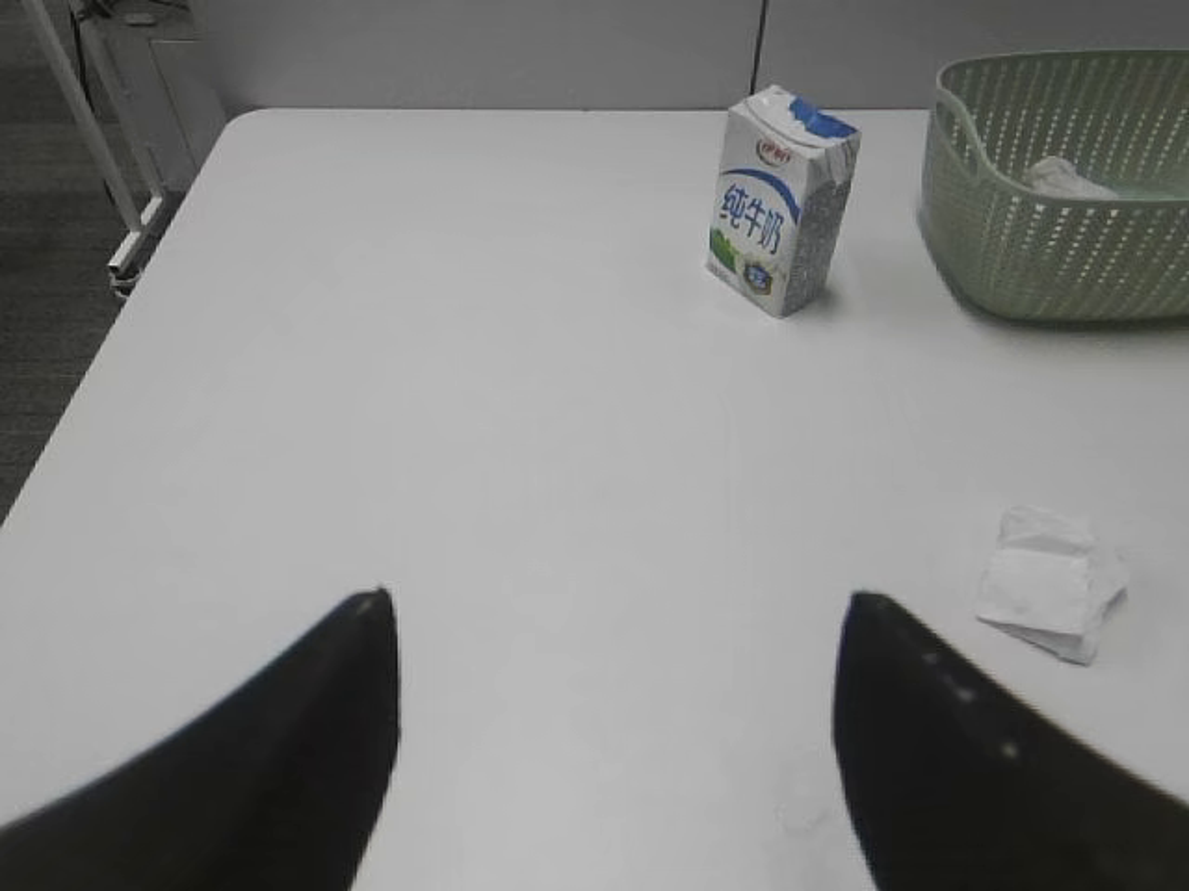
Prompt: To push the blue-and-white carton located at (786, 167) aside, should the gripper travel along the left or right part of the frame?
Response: right

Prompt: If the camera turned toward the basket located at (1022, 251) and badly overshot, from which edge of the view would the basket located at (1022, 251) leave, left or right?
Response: left

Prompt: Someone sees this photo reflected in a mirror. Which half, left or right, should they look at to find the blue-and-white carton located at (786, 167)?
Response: left

